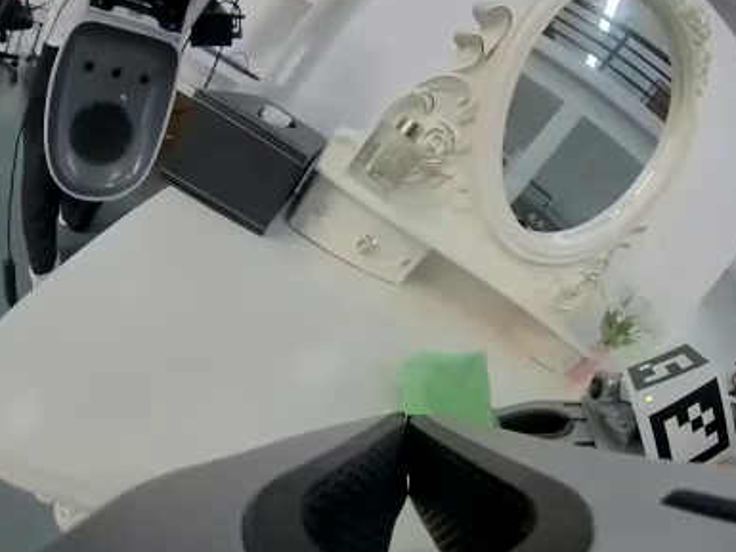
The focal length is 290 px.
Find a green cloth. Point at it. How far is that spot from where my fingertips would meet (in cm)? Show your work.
Where the fingertips would meet: pixel (419, 407), depth ≈ 11.0 cm
Green cloth: pixel (440, 384), depth ≈ 21.5 cm
Ahead = object depth - fingertip depth = 21.5 - 11.0 = 10.5 cm
Right of the fingertips ≈ 2.4 cm
Down from the fingertips ≈ 3.3 cm
Distance = √(ahead² + right² + down²) = √(10.5² + 2.4² + 3.3²) = 11.3 cm
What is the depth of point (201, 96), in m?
0.20
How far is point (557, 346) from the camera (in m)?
0.58
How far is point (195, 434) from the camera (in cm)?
11.3
